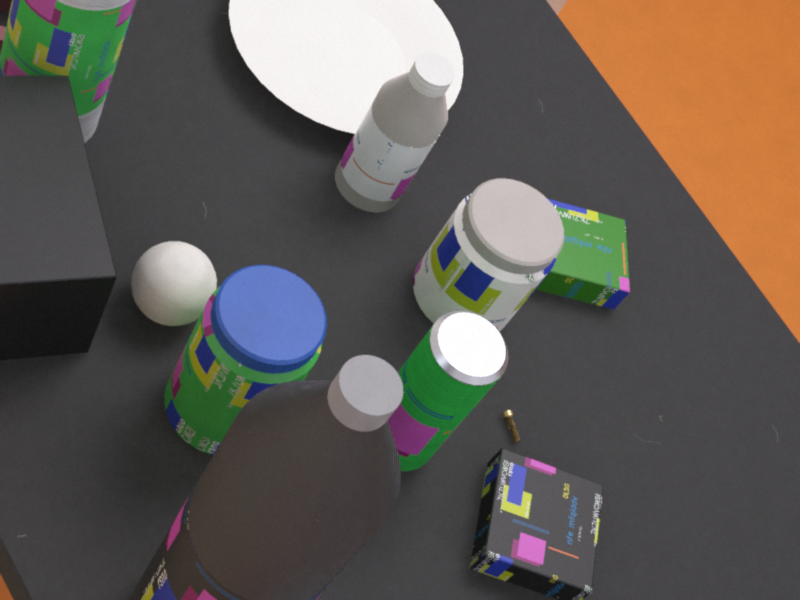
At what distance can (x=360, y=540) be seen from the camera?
2.227ft

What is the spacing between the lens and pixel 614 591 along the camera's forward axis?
0.993 metres

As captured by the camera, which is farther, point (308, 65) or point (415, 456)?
point (308, 65)

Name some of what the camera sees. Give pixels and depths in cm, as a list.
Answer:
- ball (173, 283): 93.2 cm
- plate (339, 50): 116.5 cm

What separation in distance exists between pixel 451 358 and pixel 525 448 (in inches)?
6.99

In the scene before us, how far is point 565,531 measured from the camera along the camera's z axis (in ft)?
3.191

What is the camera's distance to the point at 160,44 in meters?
1.104

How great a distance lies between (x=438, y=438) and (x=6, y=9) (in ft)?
1.504

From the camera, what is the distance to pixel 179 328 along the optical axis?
977 millimetres

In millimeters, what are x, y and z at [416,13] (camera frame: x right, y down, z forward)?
(14, -241, 1203)

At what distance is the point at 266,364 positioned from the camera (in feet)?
2.754

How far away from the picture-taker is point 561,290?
1111 millimetres

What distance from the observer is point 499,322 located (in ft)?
3.423

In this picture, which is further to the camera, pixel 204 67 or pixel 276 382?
pixel 204 67

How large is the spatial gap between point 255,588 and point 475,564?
0.272m

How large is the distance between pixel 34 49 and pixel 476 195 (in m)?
0.311

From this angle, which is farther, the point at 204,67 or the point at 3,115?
the point at 204,67

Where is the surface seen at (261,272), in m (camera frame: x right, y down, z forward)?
(-0.084, -0.017, 0.869)
